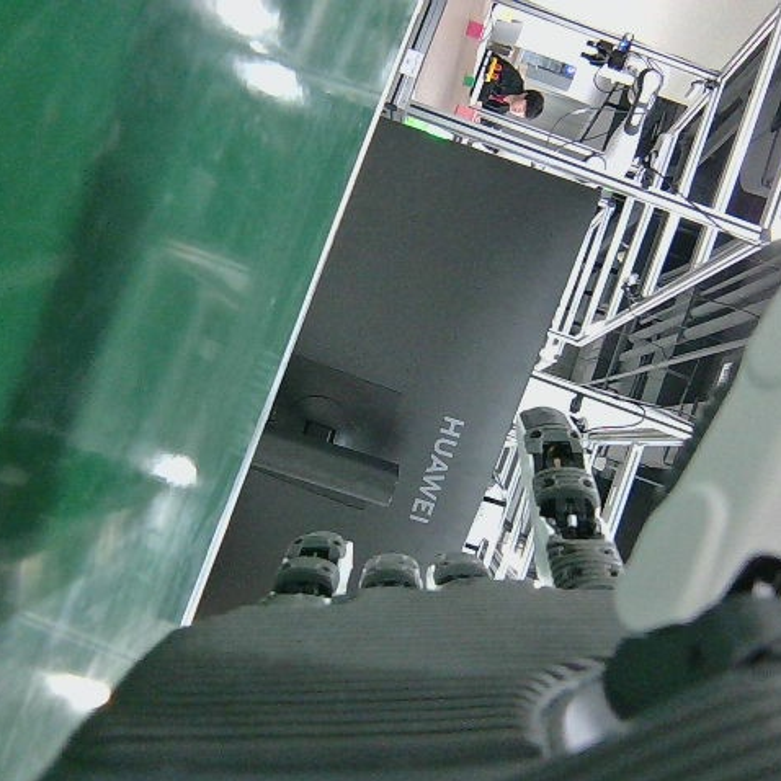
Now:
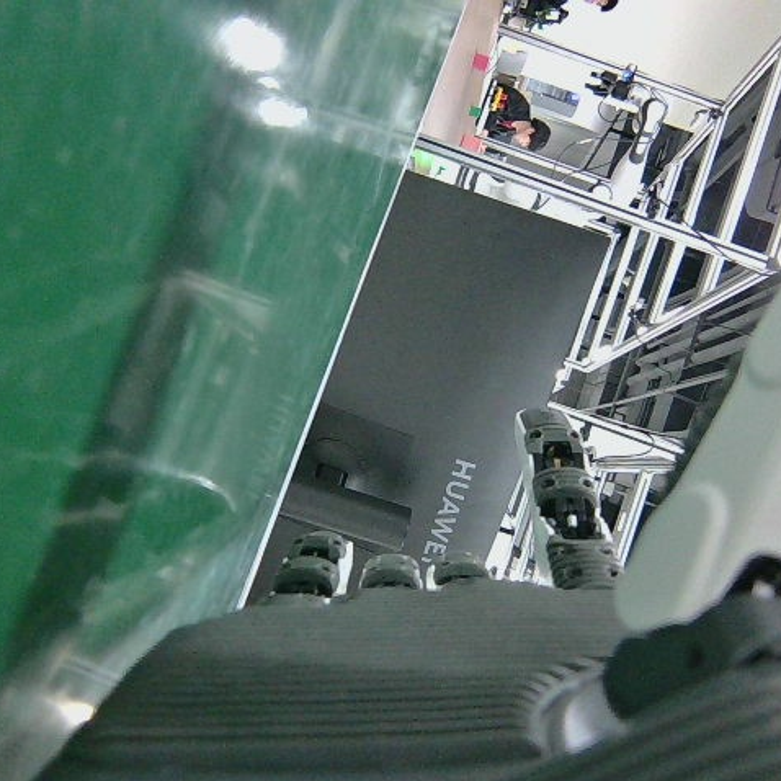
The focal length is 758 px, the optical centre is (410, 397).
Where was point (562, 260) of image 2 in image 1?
[551, 215]
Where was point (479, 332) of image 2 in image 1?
[467, 288]
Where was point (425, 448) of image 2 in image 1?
[413, 405]
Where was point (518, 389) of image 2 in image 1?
[506, 346]
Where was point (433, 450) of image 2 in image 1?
[421, 407]
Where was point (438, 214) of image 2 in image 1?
[426, 168]
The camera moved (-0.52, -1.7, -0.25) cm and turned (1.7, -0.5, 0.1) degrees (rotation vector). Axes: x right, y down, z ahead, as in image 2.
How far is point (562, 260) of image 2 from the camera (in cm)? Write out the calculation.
Same point in image 1: (551, 215)
Lens distortion: small
Corrected for the turn = (551, 215) rotated by (-1.7, 0.5, -0.1) degrees = (557, 238)
Shift in y = 238 - 260 = -22 px
Pixels from centre = 238 - 397 = -159 px
Depth = (focal length · move down - pixels from centre · move ahead) / shift = (758 · (-1.7) - (-159) · (-0.25)) / (-22) = (-1288.6 - 39.75) / (-22) = -1328.35 / (-22) = 60.4 cm
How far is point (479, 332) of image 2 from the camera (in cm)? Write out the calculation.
Same point in image 1: (467, 288)
Lens distortion: small
Corrected for the turn = (467, 288) rotated by (-1.7, 0.5, -0.1) degrees = (473, 311)
Shift in y = 311 - 332 = -21 px
Pixels from centre = 311 - 397 = -86 px
Depth = (focal length · move down - pixels from centre · move ahead) / shift = (758 · (-1.7) - (-86) · (-0.25)) / (-21) = (-1288.6 - 21.5) / (-21) = -1310.1 / (-21) = 62.4 cm
